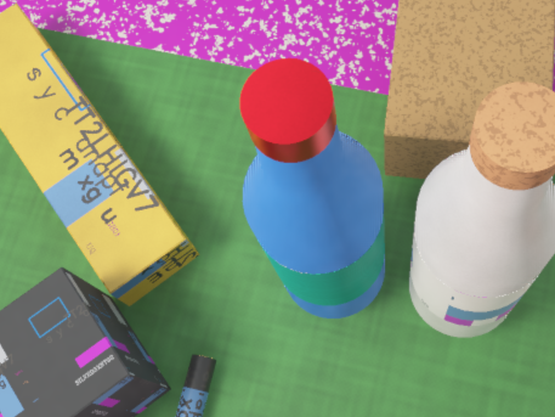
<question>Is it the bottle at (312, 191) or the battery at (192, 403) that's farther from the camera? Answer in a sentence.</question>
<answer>The battery is the farther one.</answer>
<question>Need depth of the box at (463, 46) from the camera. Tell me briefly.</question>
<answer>About 17.3 in.</answer>
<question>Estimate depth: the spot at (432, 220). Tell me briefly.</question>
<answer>Roughly 12.7 in from the viewpoint.</answer>
